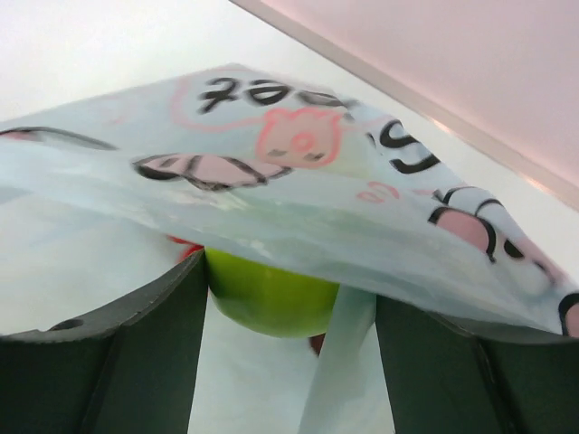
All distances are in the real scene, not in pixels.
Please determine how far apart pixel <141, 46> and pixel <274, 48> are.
166 mm.

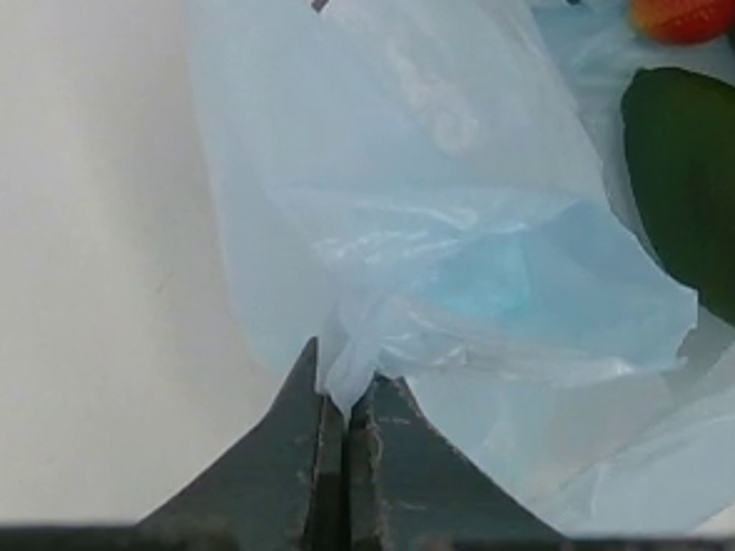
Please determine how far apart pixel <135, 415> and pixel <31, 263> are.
75 mm.

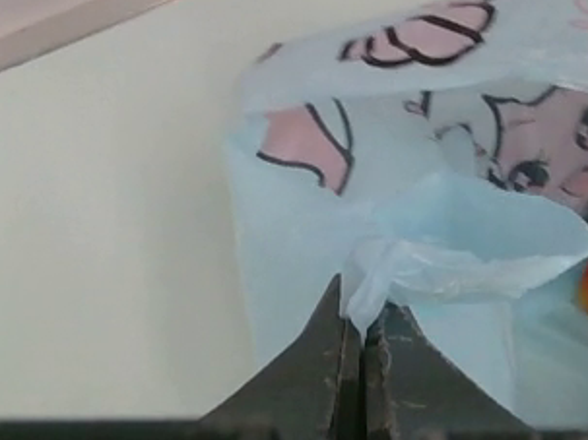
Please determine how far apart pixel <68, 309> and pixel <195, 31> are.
179 mm.

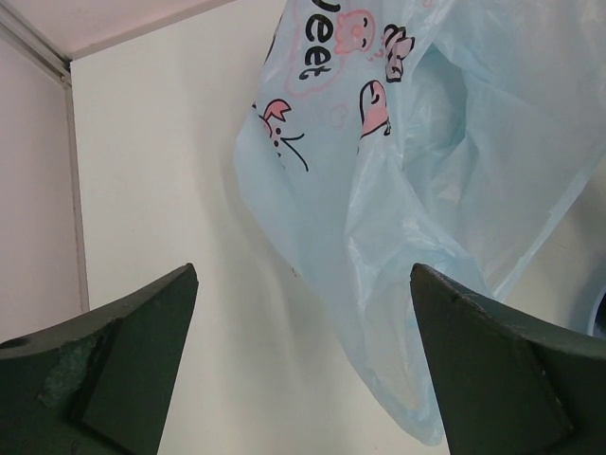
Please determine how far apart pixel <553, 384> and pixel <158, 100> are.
531 mm.

